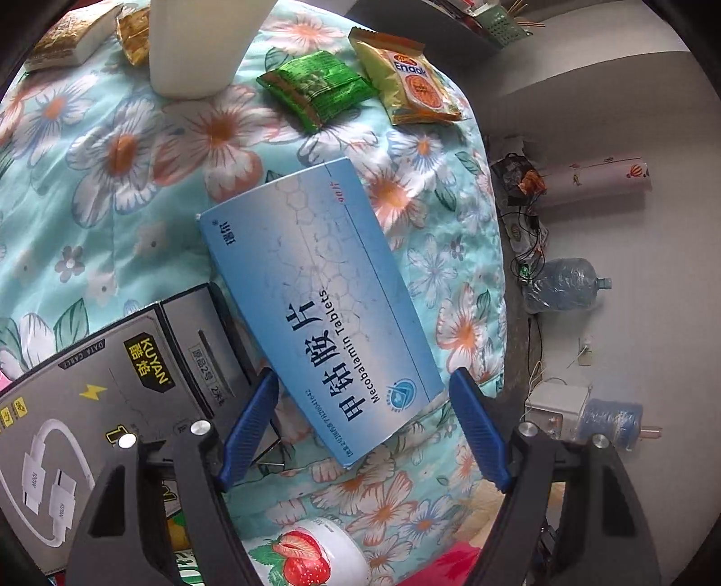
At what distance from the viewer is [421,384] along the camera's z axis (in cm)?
13.7

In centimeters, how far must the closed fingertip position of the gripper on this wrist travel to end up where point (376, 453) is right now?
6.4

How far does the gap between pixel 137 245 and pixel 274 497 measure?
0.15m

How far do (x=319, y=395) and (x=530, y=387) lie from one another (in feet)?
5.51

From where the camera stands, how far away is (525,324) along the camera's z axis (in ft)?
4.24

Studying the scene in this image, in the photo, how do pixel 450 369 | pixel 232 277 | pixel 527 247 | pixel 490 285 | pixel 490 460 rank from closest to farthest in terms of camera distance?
pixel 490 460 < pixel 232 277 < pixel 450 369 < pixel 490 285 < pixel 527 247

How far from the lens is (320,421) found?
11.0 cm

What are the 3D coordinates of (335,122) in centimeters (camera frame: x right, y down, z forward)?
(-1.5, -10.8, 13.9)

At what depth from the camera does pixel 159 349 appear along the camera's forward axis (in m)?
0.08

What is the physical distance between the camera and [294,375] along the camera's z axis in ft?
0.34

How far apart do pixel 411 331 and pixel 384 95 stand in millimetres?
163

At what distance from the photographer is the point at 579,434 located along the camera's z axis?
1.04 metres

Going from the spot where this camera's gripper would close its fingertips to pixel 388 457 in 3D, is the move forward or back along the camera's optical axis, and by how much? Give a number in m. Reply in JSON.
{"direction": "forward", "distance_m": 0.031}

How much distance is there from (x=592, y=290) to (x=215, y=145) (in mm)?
1464

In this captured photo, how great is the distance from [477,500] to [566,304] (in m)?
1.25

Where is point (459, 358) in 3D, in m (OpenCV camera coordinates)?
(0.072, 0.039, 0.190)

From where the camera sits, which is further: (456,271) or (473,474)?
(473,474)

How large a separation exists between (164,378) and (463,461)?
9.81 inches

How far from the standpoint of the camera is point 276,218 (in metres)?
0.10

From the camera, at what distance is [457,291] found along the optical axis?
7.55 inches

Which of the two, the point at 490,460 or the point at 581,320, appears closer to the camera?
the point at 490,460

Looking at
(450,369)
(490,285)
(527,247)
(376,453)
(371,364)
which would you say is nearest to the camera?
(371,364)

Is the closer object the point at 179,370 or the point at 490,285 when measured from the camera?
the point at 179,370

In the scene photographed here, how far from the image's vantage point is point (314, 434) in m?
0.14

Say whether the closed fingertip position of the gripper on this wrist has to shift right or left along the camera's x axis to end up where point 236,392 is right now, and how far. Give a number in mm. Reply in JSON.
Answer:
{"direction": "left", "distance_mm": 50}

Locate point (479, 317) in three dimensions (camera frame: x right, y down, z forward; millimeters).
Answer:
(95, 11, 207)

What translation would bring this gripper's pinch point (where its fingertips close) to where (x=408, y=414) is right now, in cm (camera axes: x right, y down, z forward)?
(2.5, 2.2, 0.3)
